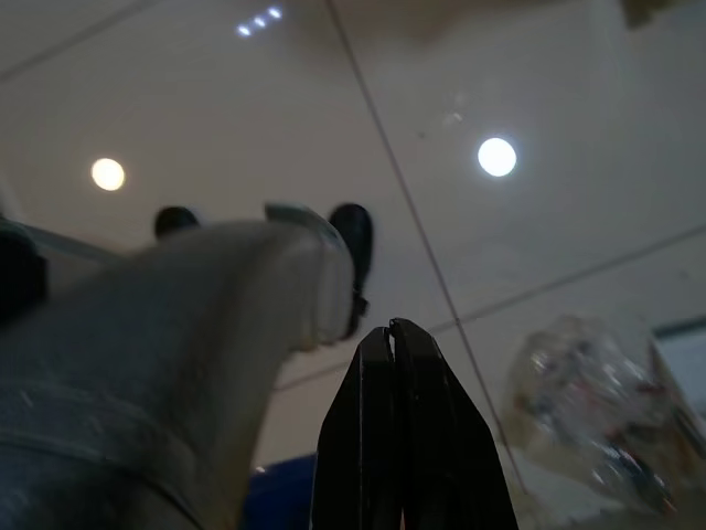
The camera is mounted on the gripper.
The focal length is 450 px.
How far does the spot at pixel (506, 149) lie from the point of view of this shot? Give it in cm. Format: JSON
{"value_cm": 60.4}

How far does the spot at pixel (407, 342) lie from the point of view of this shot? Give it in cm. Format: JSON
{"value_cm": 9.0}

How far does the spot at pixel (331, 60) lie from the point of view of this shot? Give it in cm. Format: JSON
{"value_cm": 60.7}

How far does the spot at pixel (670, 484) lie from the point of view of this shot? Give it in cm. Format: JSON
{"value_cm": 57.6}

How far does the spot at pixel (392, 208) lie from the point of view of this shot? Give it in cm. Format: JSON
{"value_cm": 62.6}

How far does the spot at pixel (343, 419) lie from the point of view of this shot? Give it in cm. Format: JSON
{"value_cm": 7.7}

